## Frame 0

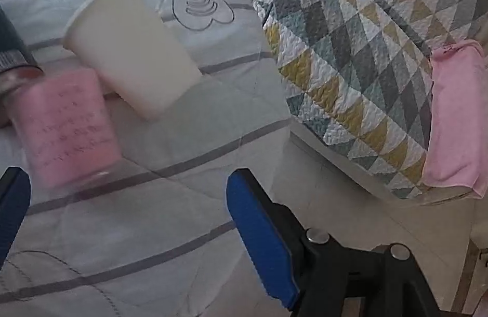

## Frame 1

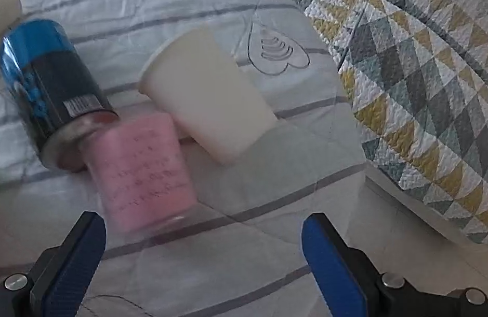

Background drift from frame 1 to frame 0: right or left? left
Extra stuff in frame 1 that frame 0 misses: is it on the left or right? left
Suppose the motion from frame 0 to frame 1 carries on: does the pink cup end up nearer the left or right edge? right
